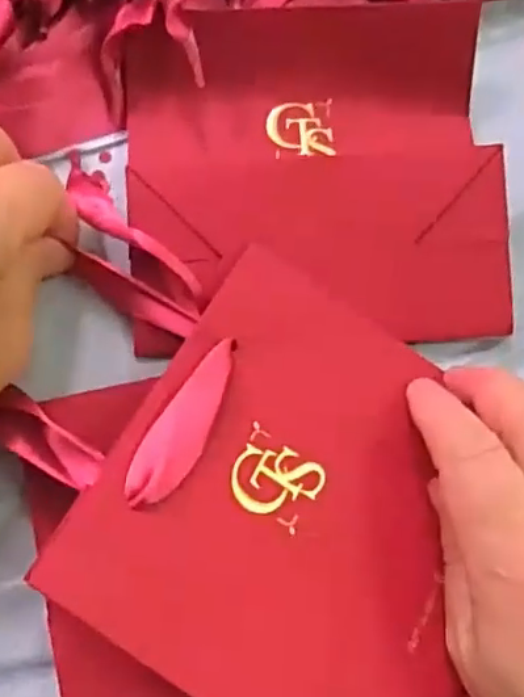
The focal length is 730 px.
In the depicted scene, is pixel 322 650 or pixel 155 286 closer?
pixel 322 650

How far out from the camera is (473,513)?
0.23 metres

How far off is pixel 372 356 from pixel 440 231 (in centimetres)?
5.3

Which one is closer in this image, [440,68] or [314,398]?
[314,398]

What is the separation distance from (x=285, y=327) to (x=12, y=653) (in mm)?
145

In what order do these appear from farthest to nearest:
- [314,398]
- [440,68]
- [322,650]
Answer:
[440,68] → [314,398] → [322,650]

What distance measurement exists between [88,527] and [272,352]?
9.0 centimetres

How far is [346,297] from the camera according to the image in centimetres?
27.5

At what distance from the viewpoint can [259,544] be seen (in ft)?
0.80

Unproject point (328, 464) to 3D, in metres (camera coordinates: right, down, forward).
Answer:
(0.023, 0.040, 0.258)

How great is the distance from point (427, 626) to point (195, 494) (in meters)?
0.09

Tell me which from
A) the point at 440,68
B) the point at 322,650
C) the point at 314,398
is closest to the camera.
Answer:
the point at 322,650

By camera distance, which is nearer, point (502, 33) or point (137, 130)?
point (137, 130)

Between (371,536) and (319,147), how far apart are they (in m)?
0.15

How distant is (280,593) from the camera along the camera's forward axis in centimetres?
24.0

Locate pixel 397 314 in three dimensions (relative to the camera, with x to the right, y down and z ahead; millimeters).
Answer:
(50, -13, 276)

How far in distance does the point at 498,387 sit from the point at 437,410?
0.072 ft

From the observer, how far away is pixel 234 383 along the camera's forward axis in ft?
0.84

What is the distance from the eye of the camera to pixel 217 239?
27.1 centimetres

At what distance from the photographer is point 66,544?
0.21 metres

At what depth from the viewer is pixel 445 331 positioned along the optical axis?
278mm

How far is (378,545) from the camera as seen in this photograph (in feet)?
0.84

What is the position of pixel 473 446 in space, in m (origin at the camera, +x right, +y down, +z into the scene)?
(0.066, 0.031, 0.235)
